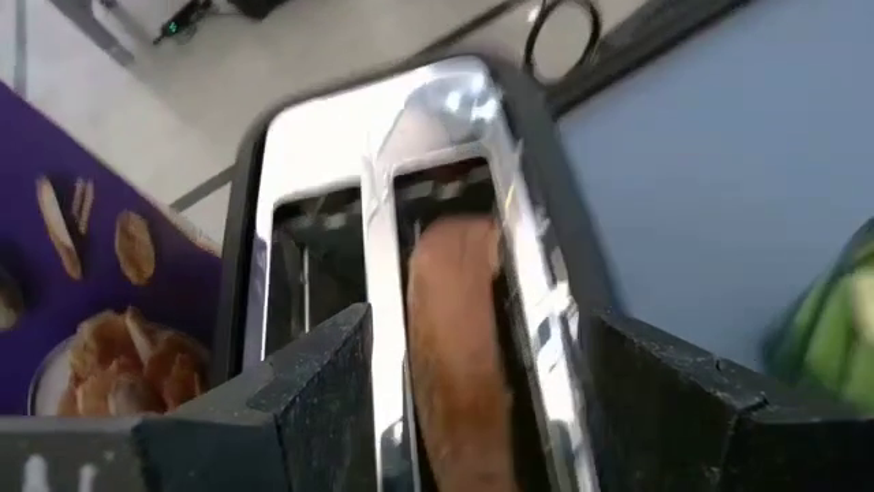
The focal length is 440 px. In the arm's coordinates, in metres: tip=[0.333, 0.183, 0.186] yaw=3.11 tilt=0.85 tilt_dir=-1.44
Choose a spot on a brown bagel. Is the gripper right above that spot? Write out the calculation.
Brown bagel: at (458, 321)
Where the gripper would land: (483, 334)
Offset right in the image: about -0.006 m
Offset up in the image: about 0.003 m
Image right, in the arm's axes = (cos(yaw), sin(yaw)) = (cos(3.11), sin(3.11)) = (-1.000, 0.032)
Image up, in the arm's axes = (-sin(yaw), cos(yaw)) = (-0.032, -1.000)
Move = offset right * image right + offset up * image up = -0.006 * (-1.000, 0.032) + 0.003 * (-0.032, -1.000) = (0.006, -0.003) m
Target = tip + move = (0.333, 0.183) + (0.006, -0.003) = (0.339, 0.180) m
Length of the move = sqrt(0.006^2 + (-0.003)^2) = 0.007 m
Lined up (within 0.02 m)? 0.007 < 0.02, so yes
